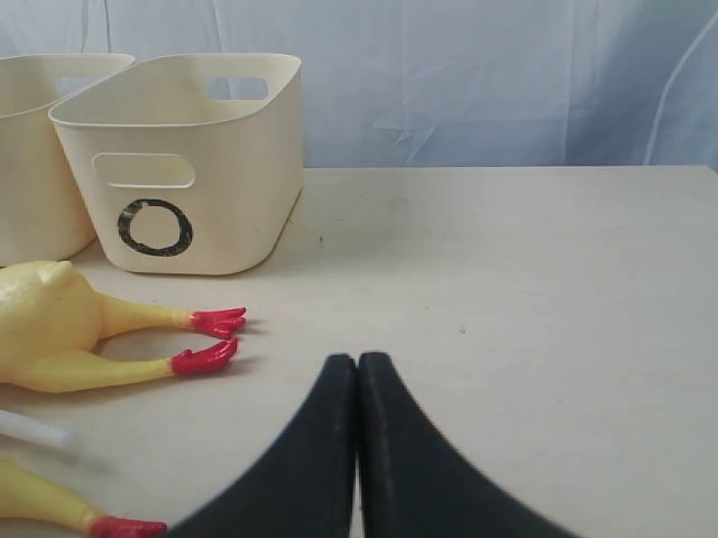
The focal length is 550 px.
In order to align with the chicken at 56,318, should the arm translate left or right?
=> Left!
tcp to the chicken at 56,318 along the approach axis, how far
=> About 8.9 in along the axis.
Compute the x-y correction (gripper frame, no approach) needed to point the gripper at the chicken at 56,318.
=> You'd move 7.6 in left and 3.9 in down.
